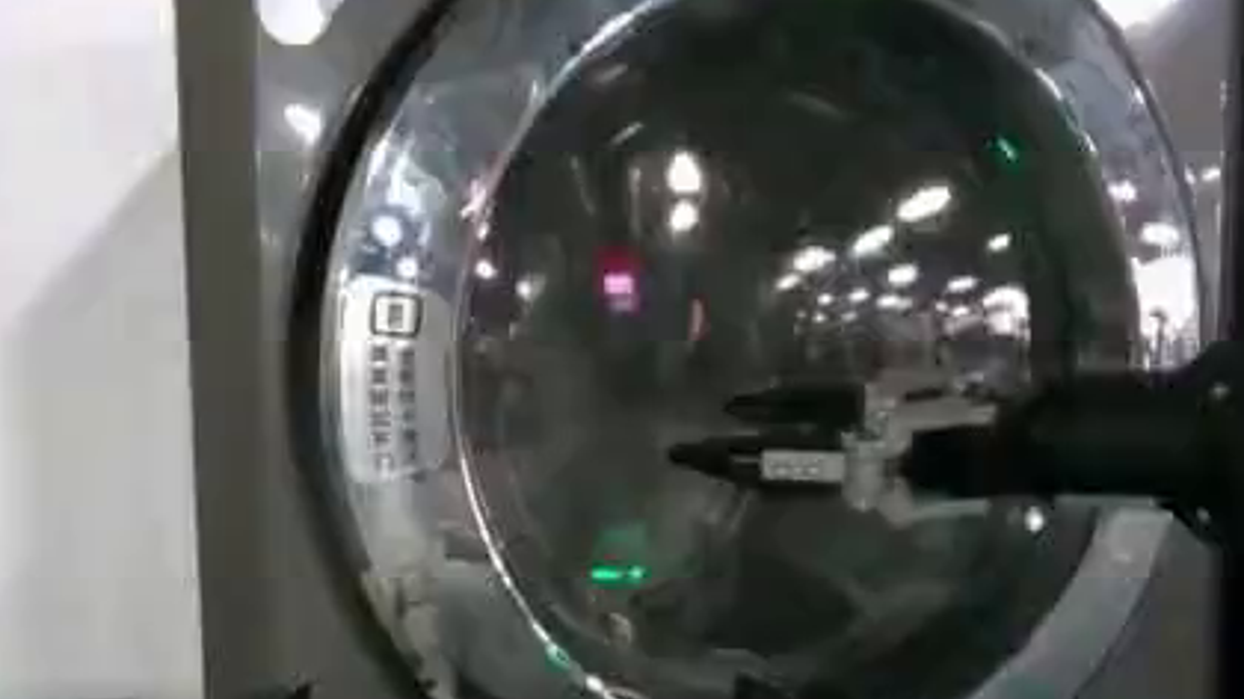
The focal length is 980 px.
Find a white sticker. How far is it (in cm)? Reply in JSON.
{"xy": [398, 318], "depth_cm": 47.7}
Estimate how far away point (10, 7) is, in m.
1.13
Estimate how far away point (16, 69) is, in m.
1.13
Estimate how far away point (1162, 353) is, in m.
0.60
